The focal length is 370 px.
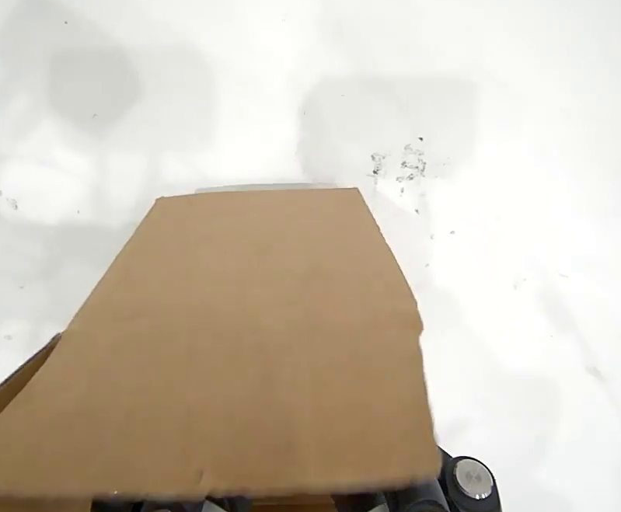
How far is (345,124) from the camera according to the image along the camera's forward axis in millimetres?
166

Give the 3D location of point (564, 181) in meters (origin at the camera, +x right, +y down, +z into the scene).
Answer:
(0.111, -0.032, 0.165)

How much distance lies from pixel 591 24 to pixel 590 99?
2.9 centimetres

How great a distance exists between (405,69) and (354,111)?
0.03 metres

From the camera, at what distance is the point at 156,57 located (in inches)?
6.48

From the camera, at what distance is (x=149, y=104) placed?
0.17 metres

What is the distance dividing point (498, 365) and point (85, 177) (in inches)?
8.87

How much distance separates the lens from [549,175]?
0.540ft

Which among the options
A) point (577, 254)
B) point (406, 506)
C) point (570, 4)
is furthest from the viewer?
point (577, 254)

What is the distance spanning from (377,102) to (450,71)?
3.3 cm

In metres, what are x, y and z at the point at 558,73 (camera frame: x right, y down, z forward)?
(0.101, -0.075, 0.155)

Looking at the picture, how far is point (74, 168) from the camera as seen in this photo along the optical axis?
17.8cm

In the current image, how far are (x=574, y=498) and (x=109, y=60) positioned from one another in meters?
0.34

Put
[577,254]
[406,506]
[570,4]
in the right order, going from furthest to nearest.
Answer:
[577,254]
[570,4]
[406,506]

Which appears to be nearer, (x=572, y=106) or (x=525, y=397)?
(x=572, y=106)

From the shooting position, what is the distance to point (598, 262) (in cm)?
17.2

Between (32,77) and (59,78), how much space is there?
0.51 inches

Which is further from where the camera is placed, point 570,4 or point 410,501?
point 570,4

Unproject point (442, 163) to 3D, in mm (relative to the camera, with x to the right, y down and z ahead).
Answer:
(55, -39, 167)

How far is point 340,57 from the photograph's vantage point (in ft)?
0.53

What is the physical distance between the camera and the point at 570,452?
19.7 centimetres

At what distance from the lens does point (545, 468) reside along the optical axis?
201 millimetres
